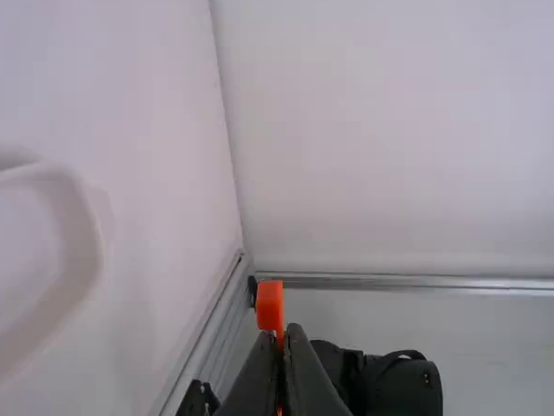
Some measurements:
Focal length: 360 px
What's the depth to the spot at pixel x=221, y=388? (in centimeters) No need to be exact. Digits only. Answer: 75
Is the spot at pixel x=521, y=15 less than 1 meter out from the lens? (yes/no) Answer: Yes
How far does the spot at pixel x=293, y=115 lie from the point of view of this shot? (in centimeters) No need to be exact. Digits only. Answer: 86
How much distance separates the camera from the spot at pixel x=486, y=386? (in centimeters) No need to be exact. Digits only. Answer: 105
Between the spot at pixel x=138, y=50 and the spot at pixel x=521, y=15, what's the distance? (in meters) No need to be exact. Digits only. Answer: 0.72
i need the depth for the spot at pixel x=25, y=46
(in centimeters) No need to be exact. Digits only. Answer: 33
